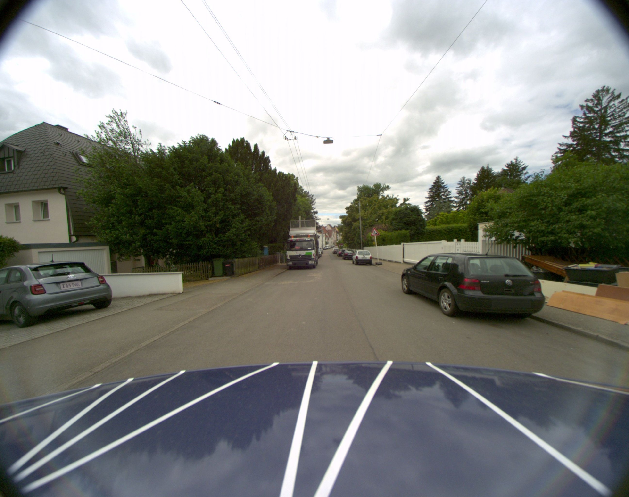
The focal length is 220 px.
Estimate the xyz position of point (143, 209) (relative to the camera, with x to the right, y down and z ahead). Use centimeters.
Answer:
(-874, -208, 1118)

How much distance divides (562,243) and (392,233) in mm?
17695

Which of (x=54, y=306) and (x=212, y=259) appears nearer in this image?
(x=54, y=306)

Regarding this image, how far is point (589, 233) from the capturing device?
5777 mm

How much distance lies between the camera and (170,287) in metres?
8.01

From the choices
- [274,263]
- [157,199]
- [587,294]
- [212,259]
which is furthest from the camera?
[274,263]

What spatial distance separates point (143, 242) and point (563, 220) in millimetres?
17667

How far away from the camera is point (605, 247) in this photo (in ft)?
19.9

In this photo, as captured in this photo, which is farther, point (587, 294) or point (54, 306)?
point (54, 306)

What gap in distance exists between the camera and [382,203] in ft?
131

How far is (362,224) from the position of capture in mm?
39917

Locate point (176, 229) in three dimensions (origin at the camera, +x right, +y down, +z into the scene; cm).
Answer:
(-675, -103, 1074)

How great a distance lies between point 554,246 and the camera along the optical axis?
21.9ft

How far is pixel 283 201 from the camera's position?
733 inches

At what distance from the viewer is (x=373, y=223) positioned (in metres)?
38.0

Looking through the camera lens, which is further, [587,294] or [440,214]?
[440,214]

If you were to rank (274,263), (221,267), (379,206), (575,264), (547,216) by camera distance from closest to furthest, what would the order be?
(547,216) < (575,264) < (221,267) < (274,263) < (379,206)

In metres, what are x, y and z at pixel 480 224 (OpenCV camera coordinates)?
(13.55, -2.20, 18.14)

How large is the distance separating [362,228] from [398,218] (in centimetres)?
923

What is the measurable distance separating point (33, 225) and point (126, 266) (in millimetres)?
5092

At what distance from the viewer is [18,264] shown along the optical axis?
851cm

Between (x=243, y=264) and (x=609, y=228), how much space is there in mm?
14546

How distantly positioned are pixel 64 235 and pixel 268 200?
1207cm
